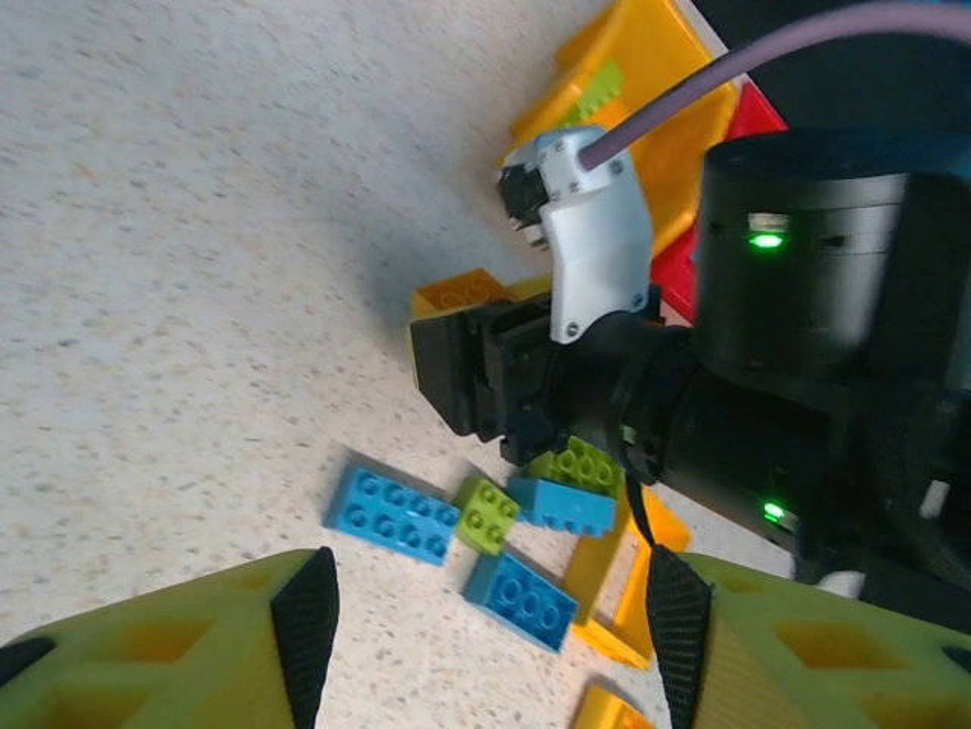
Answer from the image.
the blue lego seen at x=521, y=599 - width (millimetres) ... 32
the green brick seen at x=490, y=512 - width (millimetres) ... 34
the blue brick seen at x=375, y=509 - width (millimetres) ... 31
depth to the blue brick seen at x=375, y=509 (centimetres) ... 29.1
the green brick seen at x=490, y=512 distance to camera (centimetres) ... 32.9
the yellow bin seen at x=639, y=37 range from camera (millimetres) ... 431
